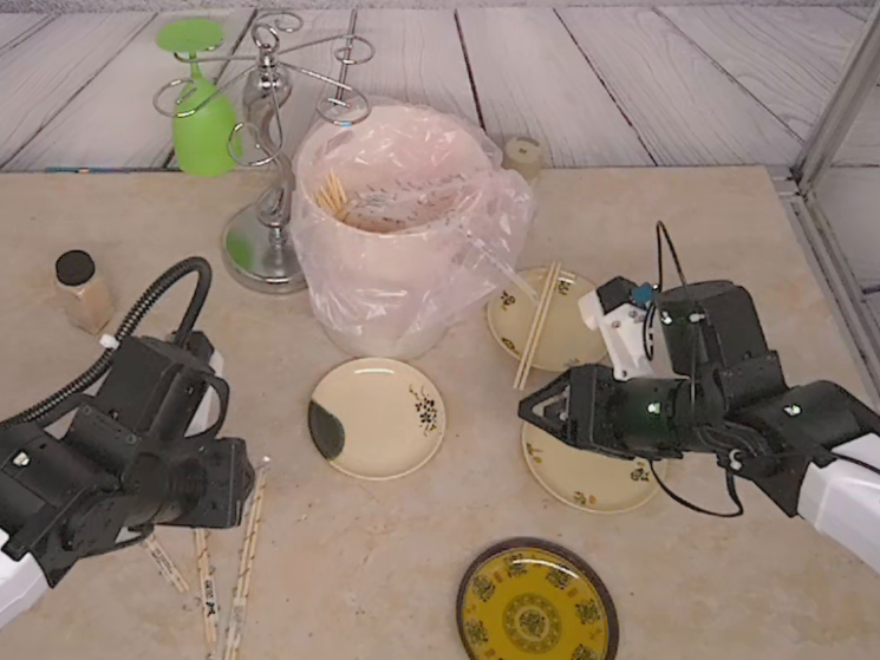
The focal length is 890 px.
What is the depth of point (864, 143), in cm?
115.8
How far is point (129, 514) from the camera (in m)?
0.553
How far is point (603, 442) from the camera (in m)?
0.701
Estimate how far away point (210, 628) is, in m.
0.845
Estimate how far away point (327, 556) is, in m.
0.895
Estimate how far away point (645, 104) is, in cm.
119.2
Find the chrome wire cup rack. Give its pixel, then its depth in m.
(275, 58), 0.925 m
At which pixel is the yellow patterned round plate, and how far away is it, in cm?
(539, 621), 84.8 cm
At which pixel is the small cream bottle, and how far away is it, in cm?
(526, 152), 111.1 cm
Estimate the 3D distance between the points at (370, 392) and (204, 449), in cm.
36.4
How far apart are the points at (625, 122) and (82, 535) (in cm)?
94.3
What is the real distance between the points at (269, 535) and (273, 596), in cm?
6.2
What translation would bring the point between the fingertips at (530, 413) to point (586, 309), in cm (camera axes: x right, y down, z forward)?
4.2, -9.6, -2.8
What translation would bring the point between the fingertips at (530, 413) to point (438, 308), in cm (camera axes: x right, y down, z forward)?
-7.4, -8.9, 7.7
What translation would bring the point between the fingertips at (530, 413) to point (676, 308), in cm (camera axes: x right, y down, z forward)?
7.1, -10.7, -15.9
